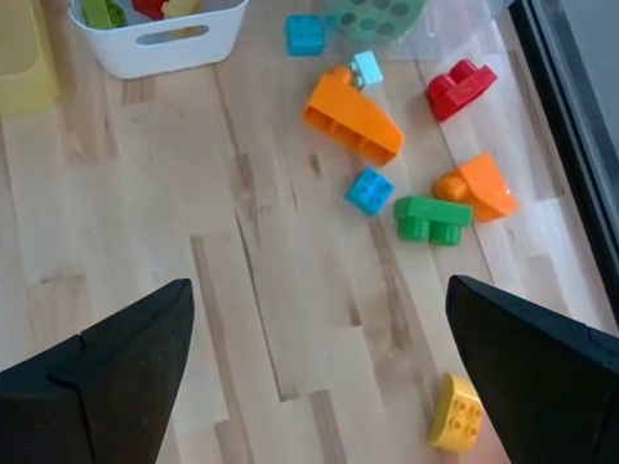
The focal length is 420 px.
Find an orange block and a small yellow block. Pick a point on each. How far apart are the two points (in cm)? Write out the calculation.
Orange block: at (342, 114), depth ≈ 37.8 cm
Small yellow block: at (454, 432), depth ≈ 35.7 cm
Gap across the image ≈ 29.4 cm
Depth gap = 37.8 - 35.7 = 2.1 cm
Straight-line distance = √(gap across the image² + depth gap²) = √(29.4² + 2.1²) = 29.5 cm
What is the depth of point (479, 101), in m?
0.45
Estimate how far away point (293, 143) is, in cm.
39.8
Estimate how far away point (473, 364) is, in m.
0.10
